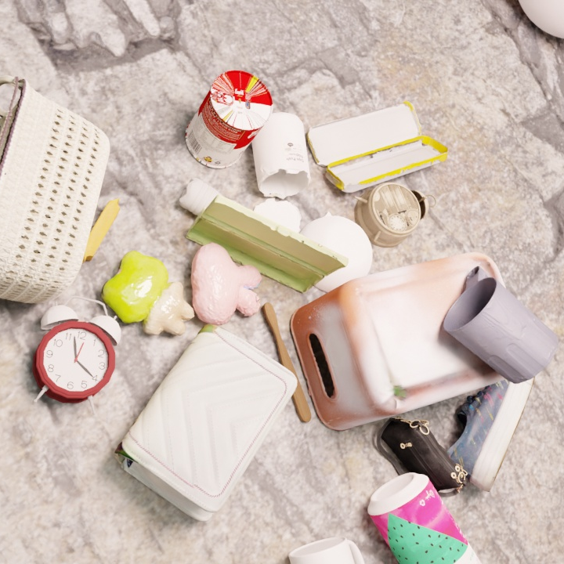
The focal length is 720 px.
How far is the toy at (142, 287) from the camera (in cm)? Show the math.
Edge pixels: (108, 280), (184, 332)
Actual span ≈ 11.6 cm
Span in the image = √((184 - 108)² + (332 - 280)²) = 92 px
Distance = focal length · actual span / span in the image = 720 · 11.6 / 92 = 90.8 cm
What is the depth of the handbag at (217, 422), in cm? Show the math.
Edge pixels: (255, 347), (157, 494)
Actual span ≈ 21.1 cm
Span in the image = √((255 - 157)² + (494 - 347)²) = 177 px
Distance = focal length · actual span / span in the image = 720 · 21.1 / 177 = 85.8 cm
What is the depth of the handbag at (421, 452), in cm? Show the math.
Edge pixels: (388, 418), (453, 495)
Actual span ≈ 13.3 cm
Span in the image = √((453 - 388)² + (495 - 418)²) = 101 px
Distance = focal length · actual span / span in the image = 720 · 13.3 / 101 = 94.8 cm
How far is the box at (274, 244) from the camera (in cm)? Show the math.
Edge pixels: (199, 215), (325, 275)
Actual span ≈ 18.0 cm
Span in the image = √((325 - 199)² + (275 - 215)²) = 140 px
Distance = focal length · actual span / span in the image = 720 · 18.0 / 140 = 92.6 cm
